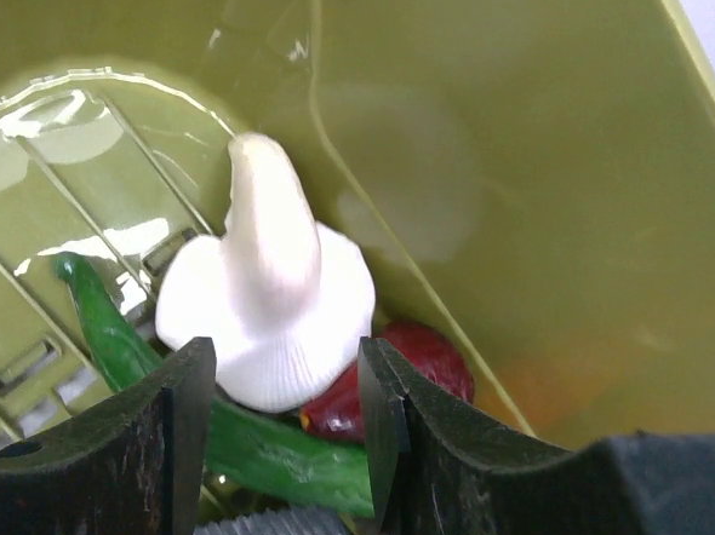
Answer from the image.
Of the glossy white toy mushroom near (x=273, y=292) and the green toy pod near (x=107, y=334), the manipulator's fingertips sit nearer to the glossy white toy mushroom.
